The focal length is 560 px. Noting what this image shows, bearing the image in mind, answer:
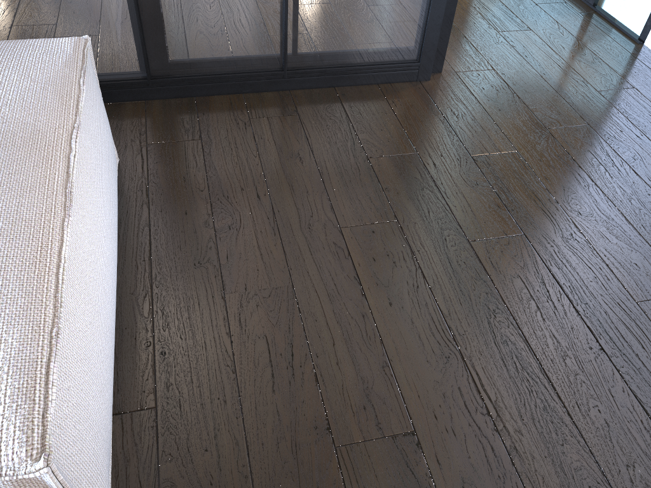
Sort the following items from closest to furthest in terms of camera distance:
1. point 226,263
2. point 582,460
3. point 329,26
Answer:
point 582,460
point 226,263
point 329,26

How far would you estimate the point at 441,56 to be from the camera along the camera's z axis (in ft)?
6.31

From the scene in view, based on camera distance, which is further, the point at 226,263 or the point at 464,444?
the point at 226,263

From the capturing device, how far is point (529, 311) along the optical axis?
1.24 metres

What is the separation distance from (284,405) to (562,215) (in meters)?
0.90

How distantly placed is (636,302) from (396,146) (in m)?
0.75

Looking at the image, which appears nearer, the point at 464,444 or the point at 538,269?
the point at 464,444

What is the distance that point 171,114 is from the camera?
1.69m

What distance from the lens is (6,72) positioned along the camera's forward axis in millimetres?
1094

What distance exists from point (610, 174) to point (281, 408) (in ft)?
3.85

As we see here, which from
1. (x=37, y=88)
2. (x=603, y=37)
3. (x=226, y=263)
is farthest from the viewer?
(x=603, y=37)

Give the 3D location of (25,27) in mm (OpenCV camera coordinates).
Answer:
(-808, -592, 1517)

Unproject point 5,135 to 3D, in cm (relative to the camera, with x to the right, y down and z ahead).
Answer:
(-54, -19, 95)

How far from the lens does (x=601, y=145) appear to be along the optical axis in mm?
1711

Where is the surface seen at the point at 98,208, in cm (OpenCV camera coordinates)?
(-41, -7, 101)

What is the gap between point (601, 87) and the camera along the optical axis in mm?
1964

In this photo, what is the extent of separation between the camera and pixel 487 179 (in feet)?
5.11

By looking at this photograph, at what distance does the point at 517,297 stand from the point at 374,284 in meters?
0.32

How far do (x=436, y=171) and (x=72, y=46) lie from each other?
37.5 inches

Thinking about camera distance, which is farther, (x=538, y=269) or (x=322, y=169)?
(x=322, y=169)

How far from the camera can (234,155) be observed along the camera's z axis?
1563 mm

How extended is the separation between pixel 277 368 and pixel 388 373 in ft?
0.71

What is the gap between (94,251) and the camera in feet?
3.08
